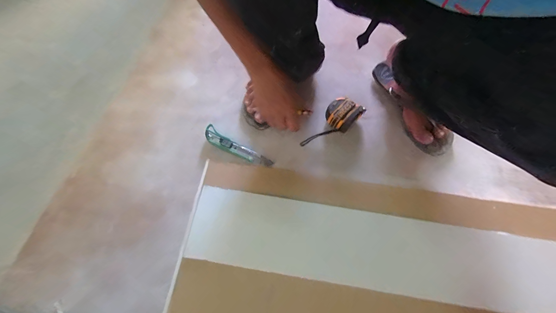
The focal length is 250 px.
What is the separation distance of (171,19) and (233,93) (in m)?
0.307

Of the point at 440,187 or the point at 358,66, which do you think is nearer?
the point at 440,187

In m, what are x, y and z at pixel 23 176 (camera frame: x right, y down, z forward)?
(-0.536, 0.041, 0.520)

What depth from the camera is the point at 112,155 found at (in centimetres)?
53.9

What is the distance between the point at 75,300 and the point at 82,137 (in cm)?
33.1

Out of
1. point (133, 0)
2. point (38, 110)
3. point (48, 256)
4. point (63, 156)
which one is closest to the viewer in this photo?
point (48, 256)

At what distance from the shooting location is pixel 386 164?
20.69 inches

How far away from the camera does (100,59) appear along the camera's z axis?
0.647m

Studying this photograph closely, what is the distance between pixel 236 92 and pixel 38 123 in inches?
18.76

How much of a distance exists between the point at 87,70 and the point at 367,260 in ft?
2.595

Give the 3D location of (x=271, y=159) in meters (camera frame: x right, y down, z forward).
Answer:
(-0.015, 0.006, 0.536)

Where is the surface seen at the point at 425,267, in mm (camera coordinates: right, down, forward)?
(267, 201, 448)

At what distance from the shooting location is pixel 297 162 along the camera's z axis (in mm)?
548

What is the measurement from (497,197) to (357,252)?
31.9 cm

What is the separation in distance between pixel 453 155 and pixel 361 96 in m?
0.246

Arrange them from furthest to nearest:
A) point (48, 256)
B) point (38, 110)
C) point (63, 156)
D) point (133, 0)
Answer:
point (133, 0) > point (38, 110) > point (63, 156) > point (48, 256)

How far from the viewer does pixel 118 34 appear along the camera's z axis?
70.9cm

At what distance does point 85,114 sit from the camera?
60.0 cm

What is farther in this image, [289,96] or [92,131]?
[92,131]

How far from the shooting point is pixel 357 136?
0.557m

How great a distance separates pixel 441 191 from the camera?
1.657ft

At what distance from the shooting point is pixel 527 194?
0.513m

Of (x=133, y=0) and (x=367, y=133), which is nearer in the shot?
(x=367, y=133)
